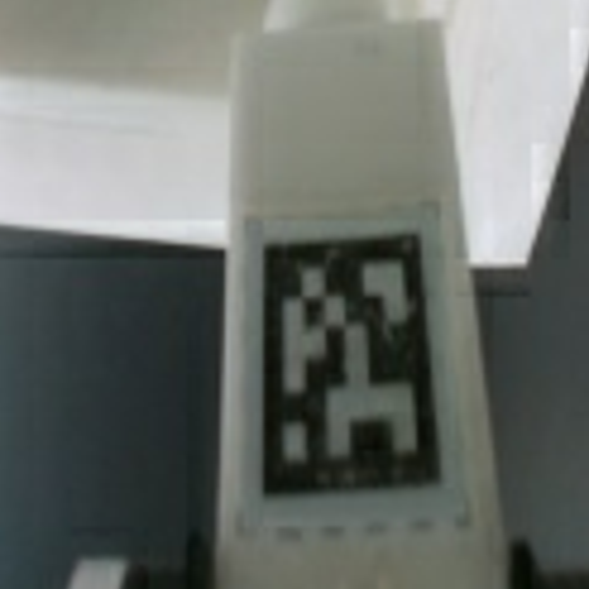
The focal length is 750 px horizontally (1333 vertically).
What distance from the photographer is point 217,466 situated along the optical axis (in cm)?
27.7

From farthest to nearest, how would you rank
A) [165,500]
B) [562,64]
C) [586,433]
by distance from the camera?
[165,500], [586,433], [562,64]

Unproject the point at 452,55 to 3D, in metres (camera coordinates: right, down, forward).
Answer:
(0.032, -0.027, 0.149)

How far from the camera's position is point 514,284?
227 mm

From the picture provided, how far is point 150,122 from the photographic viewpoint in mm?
159

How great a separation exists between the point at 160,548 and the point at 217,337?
86 millimetres

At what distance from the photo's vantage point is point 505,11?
5.66 inches

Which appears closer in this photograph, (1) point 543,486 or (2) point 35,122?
(2) point 35,122

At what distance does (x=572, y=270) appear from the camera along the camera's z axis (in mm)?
223

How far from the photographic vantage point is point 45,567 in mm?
315

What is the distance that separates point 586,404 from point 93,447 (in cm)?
17.1

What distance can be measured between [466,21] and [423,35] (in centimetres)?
5.7

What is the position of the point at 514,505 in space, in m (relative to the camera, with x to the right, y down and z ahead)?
(0.083, 0.044, 0.286)

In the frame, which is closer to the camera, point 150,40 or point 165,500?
point 150,40

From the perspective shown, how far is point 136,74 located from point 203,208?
0.02 metres

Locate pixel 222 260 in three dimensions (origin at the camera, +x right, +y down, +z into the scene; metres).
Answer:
(-0.021, -0.006, 0.224)

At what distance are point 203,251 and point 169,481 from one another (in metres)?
0.08

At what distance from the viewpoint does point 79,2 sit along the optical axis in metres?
0.16

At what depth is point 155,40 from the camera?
0.527ft

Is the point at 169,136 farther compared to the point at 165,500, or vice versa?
the point at 165,500

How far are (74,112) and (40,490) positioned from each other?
0.15m

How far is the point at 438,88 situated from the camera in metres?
0.09

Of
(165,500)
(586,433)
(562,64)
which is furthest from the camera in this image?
(165,500)
